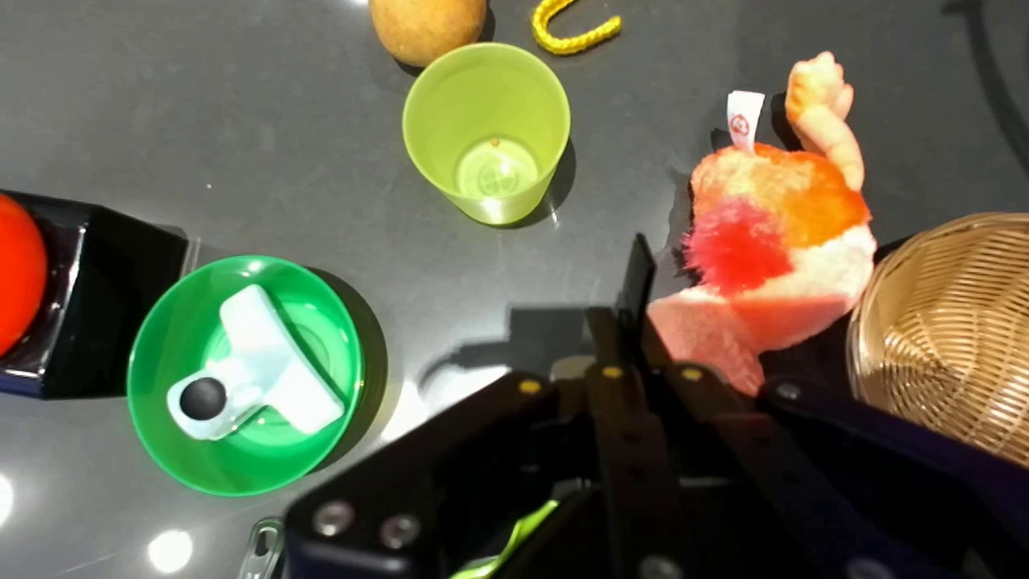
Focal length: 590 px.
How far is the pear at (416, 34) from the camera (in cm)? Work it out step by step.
Actual size ≈ 6.1 cm
Edges: (376, 34), (482, 34)
Apparent size = 482 - 376 = 106 px
Depth = focal length × actual size / apparent size = 590 × 6.1 / 106 = 34.0 cm
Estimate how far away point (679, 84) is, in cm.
35.8
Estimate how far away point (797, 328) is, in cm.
28.2
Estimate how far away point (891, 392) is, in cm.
31.8
